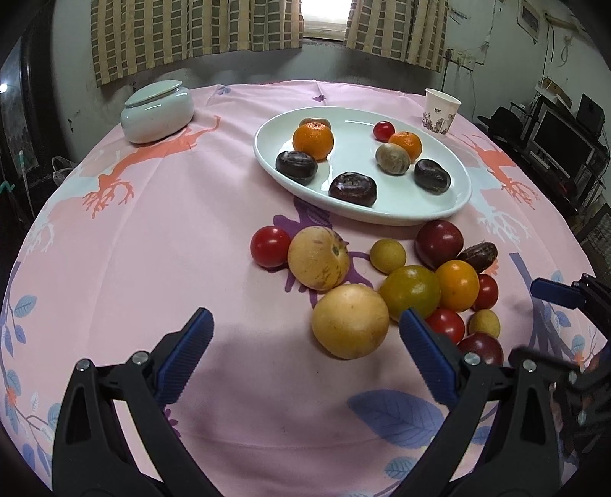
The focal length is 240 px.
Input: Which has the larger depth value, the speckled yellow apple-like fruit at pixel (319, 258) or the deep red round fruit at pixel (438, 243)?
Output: My answer is the deep red round fruit.
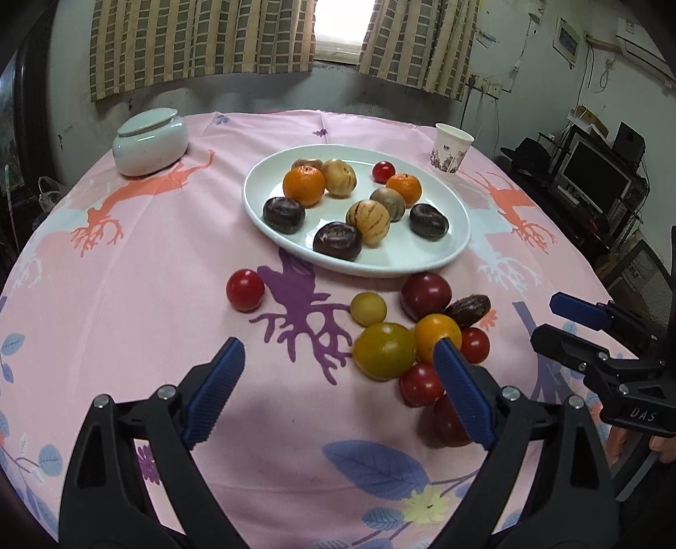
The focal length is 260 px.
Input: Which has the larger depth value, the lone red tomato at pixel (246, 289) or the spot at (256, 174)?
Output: My answer is the spot at (256, 174).
